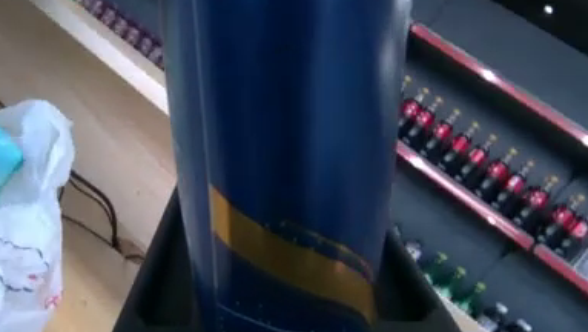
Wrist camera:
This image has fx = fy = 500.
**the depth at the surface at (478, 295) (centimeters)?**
188.4 cm

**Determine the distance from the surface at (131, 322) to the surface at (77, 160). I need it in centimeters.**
60.2 cm

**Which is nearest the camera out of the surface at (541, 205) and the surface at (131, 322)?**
The surface at (131, 322)

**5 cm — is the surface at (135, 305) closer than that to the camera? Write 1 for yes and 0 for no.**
0

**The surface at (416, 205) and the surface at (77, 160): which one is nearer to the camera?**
The surface at (77, 160)

